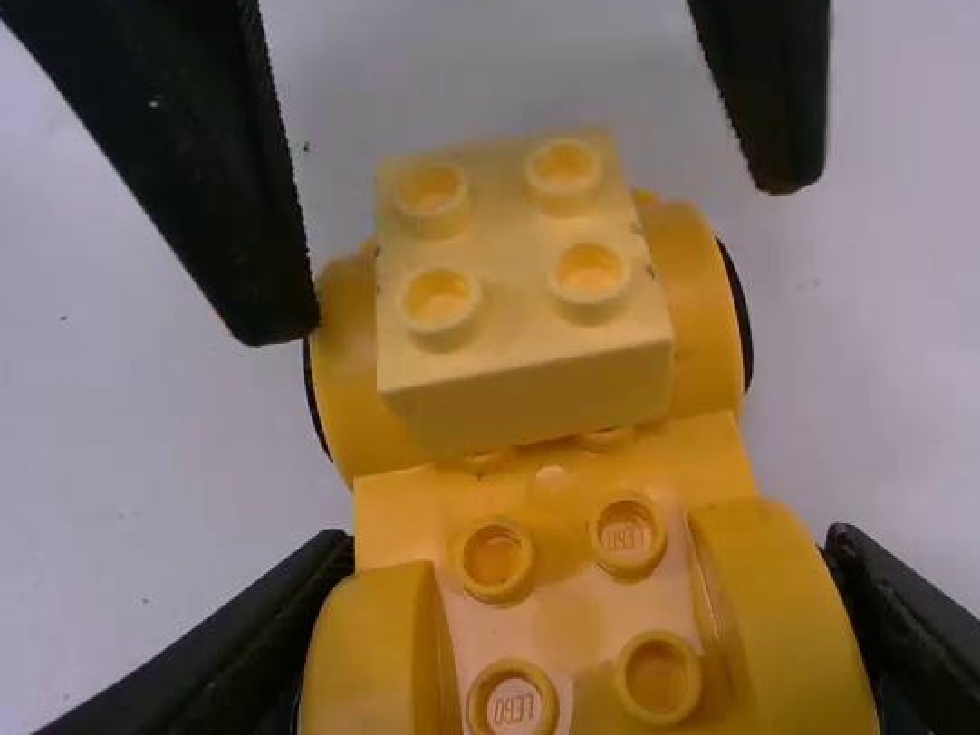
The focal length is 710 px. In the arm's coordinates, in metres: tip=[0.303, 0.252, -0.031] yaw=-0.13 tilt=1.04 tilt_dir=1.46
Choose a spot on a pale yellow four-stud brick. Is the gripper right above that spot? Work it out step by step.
Pale yellow four-stud brick: at (526, 390)
Spot straight below the gripper: (587, 569)
Gap right in the image ≈ -0.006 m
Gap up in the image ≈ 0.013 m
Image right, in the arm's axes = (cos(yaw), sin(yaw)) = (cos(-0.13), sin(-0.13)) = (0.992, -0.130)
Image up, in the arm's axes = (-sin(yaw), cos(yaw)) = (0.130, 0.992)
Move = gap right × image right + gap up × image up = -0.006 × (0.992, -0.130) + 0.013 × (0.130, 0.992) = (-0.004, 0.014) m
New position = tip + move = (0.303, 0.252) + (-0.004, 0.014) = (0.299, 0.266) m
Length of the move = √((-0.004)² + 0.014²) = 0.015 m
Lined up (within 0.02 m)? 0.015 < 0.02, so yes
